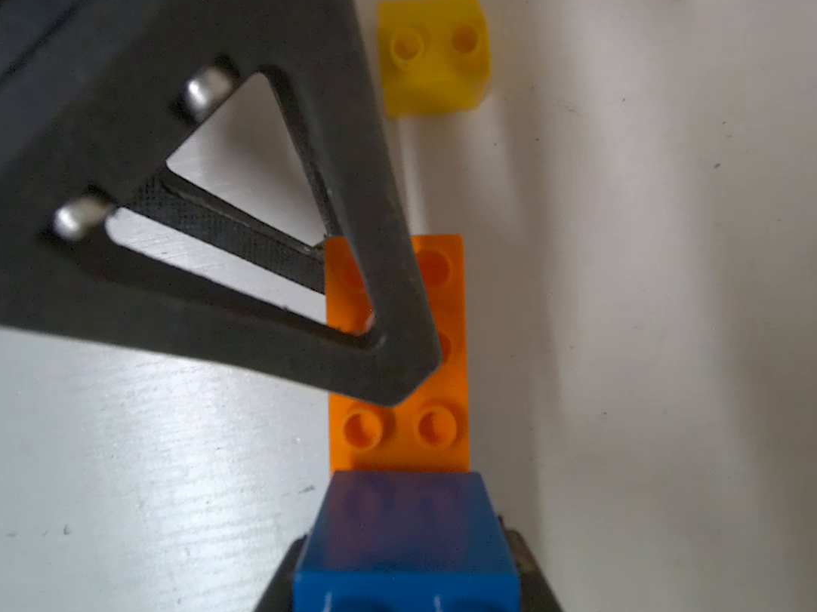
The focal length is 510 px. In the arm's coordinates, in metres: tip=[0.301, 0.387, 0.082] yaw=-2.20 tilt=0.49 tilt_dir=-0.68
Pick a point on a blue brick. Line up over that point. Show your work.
Blue brick: pixel (403, 564)
Going straight down, the gripper lands at: (390, 571)
Offset right in the image: about 0.002 m
Offset up in the image: about 0.011 m
Image right, in the arm's axes = (cos(yaw), sin(yaw)) = (cos(-2.20), sin(-2.20)) = (-0.589, -0.808)
Image up, in the arm's axes = (-sin(yaw), cos(yaw)) = (0.808, -0.589)
Move = offset right * image right + offset up * image up = 0.002 * (-0.589, -0.808) + 0.011 * (0.808, -0.589) = (0.008, -0.008) m
Goal = tip + move = (0.301, 0.387) + (0.008, -0.008) = (0.309, 0.379) m
Distance to move = sqrt(0.008^2 + (-0.008)^2) = 0.011 m
Already lined up (within 0.02 m)? 0.011 < 0.02, so yes
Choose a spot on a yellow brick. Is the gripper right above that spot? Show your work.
Yellow brick: pixel (436, 55)
Going straight down, the gripper lands at: (390, 571)
Offset right in the image: about 0.014 m
Offset up in the image: about 0.113 m
Image right, in the arm's axes = (cos(yaw), sin(yaw)) = (cos(-2.20), sin(-2.20)) = (-0.589, -0.808)
Image up, in the arm's axes = (-sin(yaw), cos(yaw)) = (0.808, -0.589)
Move = offset right * image right + offset up * image up = 0.014 * (-0.589, -0.808) + 0.113 * (0.808, -0.589) = (0.083, -0.078) m
Goal = tip + move = (0.301, 0.387) + (0.083, -0.078) = (0.384, 0.309) m
Distance to move = sqrt(0.083^2 + (-0.078)^2) = 0.114 m
Lined up (within 0.02 m)? 0.114 >= 0.02, so no
